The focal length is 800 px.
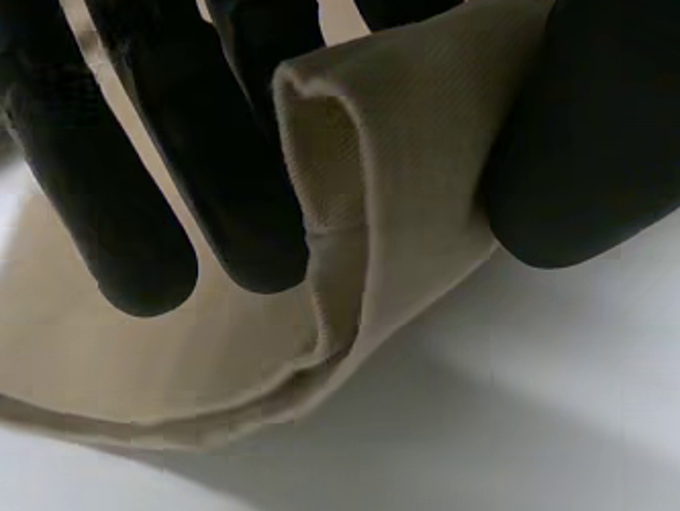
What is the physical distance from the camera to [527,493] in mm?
201

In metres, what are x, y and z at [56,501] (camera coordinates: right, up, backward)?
(-0.090, -0.078, -0.252)

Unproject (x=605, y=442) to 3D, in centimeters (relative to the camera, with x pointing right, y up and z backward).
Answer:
(6.8, -4.8, -20.1)

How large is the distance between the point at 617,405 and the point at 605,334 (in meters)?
0.022

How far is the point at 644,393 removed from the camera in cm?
20.5

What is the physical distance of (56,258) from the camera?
31.7cm

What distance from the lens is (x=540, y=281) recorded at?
0.773 feet

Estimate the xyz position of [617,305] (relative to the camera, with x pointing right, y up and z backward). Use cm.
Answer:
(7.8, -1.4, -22.2)

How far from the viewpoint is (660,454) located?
19.4 cm

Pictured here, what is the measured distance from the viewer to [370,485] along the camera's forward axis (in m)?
0.218

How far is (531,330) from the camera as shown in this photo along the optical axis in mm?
227

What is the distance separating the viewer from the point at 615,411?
0.673 ft

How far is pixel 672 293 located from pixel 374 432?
0.300 feet

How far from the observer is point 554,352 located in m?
0.221
